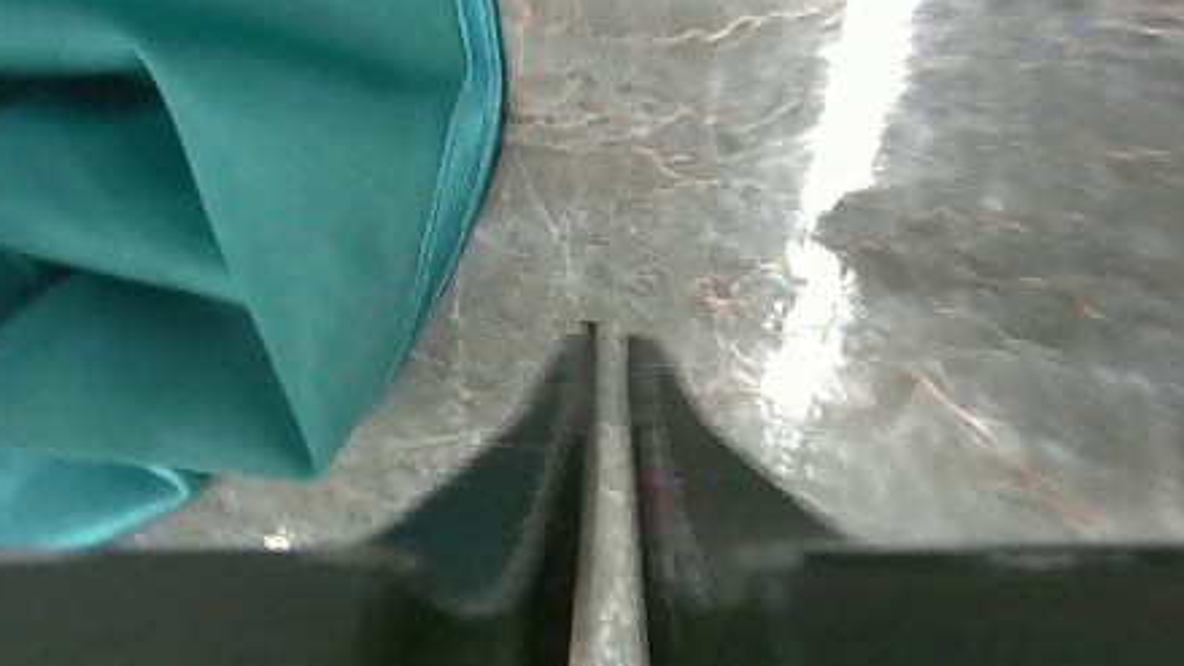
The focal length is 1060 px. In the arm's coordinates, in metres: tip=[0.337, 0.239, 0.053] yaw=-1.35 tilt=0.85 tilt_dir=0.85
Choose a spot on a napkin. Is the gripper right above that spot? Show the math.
Napkin: pixel (120, 49)
Going straight down, the gripper lands at: (749, 288)
Gap right in the picture ≈ -0.138 m
Gap up in the picture ≈ 0.039 m
Picture right, in the arm's axes = (cos(yaw), sin(yaw)) = (cos(-1.35), sin(-1.35)) = (0.219, -0.976)
Picture up, in the arm's axes = (-sin(yaw), cos(yaw)) = (0.976, 0.219)
Move = gap right × picture right + gap up × picture up = -0.138 × (0.219, -0.976) + 0.039 × (0.976, 0.219) = (0.008, 0.143) m
New position = tip + move = (0.337, 0.239) + (0.008, 0.143) = (0.345, 0.382) m
Distance to move = √(0.008² + 0.143²) = 0.143 m
Lined up (within 0.02 m)? 0.143 ≥ 0.02, so no
